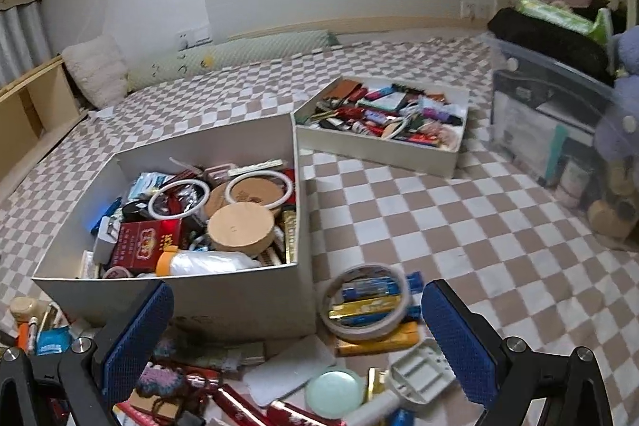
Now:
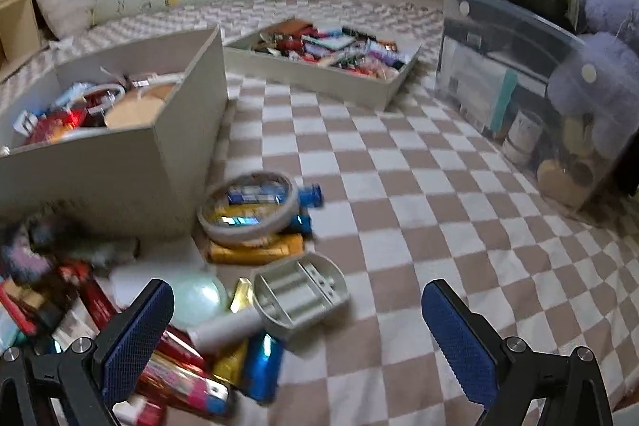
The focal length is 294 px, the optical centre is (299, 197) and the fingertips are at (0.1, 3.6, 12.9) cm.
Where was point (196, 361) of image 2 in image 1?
out of view
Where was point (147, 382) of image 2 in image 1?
out of view
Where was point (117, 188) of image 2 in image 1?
[250, 308]
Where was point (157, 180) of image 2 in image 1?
[294, 300]
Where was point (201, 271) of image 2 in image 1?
[334, 366]
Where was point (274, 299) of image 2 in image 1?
[405, 382]
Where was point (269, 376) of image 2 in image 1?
out of view
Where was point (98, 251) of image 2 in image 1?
[227, 358]
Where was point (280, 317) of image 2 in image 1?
[413, 395]
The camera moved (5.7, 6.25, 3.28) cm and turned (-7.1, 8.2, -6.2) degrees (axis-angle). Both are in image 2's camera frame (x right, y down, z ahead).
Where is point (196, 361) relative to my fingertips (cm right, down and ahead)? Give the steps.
In image 1: out of view, so can't triangulate
Depth ≈ 15.8 cm
Right of the camera ≈ -6.6 cm
Down from the camera ≈ 10.4 cm
Offset = (right, down, depth) - fingertips = (-6.6, 10.4, 15.8) - (0.1, 3.6, 12.9) = (-6.7, 6.8, 2.9) cm
If I closed now, would that point be between the fingertips? no
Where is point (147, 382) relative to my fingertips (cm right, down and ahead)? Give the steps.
In image 1: out of view, so can't triangulate
Depth ≈ 13.9 cm
Right of the camera ≈ -9.6 cm
Down from the camera ≈ 11.6 cm
Offset = (right, down, depth) - fingertips = (-9.6, 11.6, 13.9) - (0.1, 3.6, 12.9) = (-9.7, 8.0, 1.0) cm
If I closed now, would that point be between the fingertips? no
